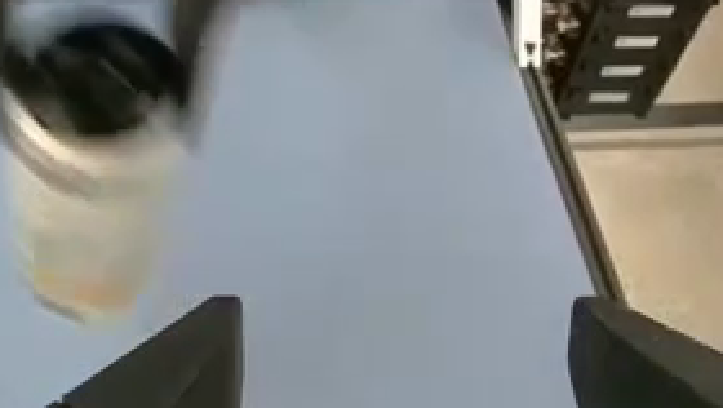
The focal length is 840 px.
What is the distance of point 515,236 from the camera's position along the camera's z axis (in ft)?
2.103

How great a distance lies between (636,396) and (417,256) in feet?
1.733

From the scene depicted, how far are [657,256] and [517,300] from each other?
3.910 feet

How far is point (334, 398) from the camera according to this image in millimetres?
542

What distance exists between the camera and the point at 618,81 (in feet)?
2.881

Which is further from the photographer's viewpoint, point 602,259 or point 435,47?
point 435,47

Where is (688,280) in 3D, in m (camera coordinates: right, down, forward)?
(0.641, 0.149, 1.670)

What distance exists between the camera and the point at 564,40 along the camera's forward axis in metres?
0.838

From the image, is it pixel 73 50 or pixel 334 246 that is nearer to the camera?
pixel 73 50

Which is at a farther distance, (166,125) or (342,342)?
(342,342)

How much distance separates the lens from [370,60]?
73.7cm

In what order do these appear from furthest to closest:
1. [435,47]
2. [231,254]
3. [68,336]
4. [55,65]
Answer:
[435,47] > [231,254] > [68,336] > [55,65]

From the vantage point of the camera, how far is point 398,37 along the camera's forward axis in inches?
29.84

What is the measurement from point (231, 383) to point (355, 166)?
1.859 ft

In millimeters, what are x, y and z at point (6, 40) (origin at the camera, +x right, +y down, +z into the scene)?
(-112, -52, 257)

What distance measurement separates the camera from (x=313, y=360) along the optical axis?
55.6 cm

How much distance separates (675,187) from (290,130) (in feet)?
4.387

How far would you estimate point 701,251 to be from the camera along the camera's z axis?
1.713 m

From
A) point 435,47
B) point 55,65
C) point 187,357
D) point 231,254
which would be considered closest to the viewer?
point 187,357

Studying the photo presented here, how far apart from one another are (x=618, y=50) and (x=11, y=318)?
0.621m

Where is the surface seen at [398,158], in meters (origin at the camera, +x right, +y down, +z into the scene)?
(0.029, -0.036, 0.672)

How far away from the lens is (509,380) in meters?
0.567

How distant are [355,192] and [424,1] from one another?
0.243 m
